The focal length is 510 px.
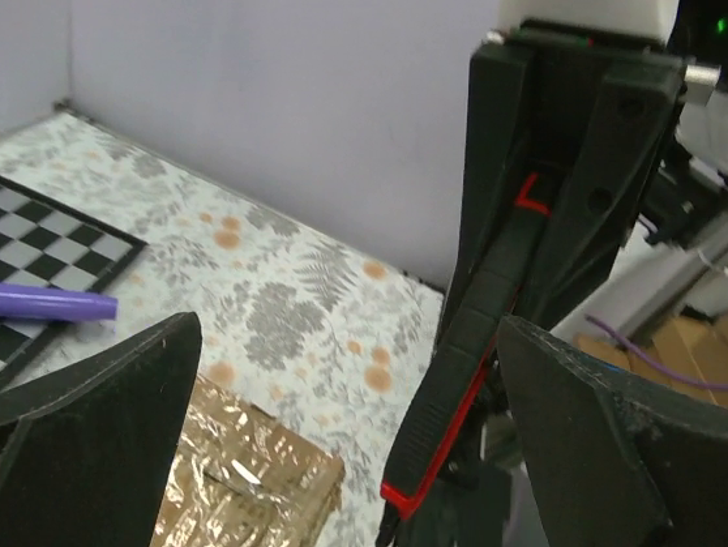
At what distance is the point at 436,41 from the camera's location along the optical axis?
68.4 centimetres

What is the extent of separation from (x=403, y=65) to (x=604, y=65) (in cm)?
58.8

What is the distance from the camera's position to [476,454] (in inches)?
25.40

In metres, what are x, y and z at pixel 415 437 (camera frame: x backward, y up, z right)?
(-0.184, -0.058, 0.018)

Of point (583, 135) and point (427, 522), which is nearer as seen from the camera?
point (583, 135)

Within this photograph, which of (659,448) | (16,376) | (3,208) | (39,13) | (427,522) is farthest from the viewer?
(39,13)

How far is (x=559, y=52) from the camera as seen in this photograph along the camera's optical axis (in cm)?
17.5

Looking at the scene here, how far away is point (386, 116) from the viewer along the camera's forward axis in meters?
0.760

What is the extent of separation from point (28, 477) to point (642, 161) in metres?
0.185

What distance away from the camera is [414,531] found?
54.4 cm

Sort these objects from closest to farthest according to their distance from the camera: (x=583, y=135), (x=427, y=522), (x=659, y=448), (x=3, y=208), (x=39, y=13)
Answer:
1. (x=659, y=448)
2. (x=583, y=135)
3. (x=427, y=522)
4. (x=3, y=208)
5. (x=39, y=13)

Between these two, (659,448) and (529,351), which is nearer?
(659,448)

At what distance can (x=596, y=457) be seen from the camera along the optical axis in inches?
3.56

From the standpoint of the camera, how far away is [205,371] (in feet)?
1.922

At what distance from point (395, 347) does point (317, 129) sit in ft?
1.172

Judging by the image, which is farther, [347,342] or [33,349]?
[347,342]

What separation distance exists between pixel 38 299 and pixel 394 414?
42.1 cm

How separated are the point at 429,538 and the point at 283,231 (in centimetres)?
48.8

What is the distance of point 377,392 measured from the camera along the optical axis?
0.659m

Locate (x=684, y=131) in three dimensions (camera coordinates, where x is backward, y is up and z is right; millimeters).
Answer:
(-417, 116, 262)

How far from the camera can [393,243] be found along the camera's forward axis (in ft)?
2.890

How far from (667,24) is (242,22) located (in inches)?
27.33

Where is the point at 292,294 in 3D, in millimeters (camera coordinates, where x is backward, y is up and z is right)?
(-728, -29, -101)
